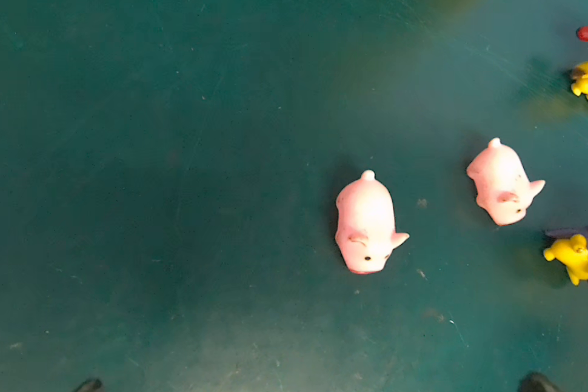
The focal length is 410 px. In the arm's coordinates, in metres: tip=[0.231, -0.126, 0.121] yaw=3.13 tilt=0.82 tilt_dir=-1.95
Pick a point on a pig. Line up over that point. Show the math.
Pig: pixel (364, 225)
Where the gripper would land: (229, 334)
Offset right in the image ≈ 0.061 m
Offset up in the image ≈ 0.047 m
Image right, in the arm's axes = (cos(yaw), sin(yaw)) = (cos(3.13), sin(3.13)) = (-1.000, 0.012)
Image up, in the arm's axes = (-sin(yaw), cos(yaw)) = (-0.012, -1.000)
Move = offset right * image right + offset up * image up = 0.061 * (-1.000, 0.012) + 0.047 * (-0.012, -1.000) = (-0.062, -0.046) m
Goal = tip + move = (0.231, -0.126) + (-0.062, -0.046) = (0.169, -0.172) m
Length of the move = sqrt((-0.062)^2 + (-0.046)^2) = 0.077 m
Lined up already (within 0.02 m)? 0.077 >= 0.02, so no
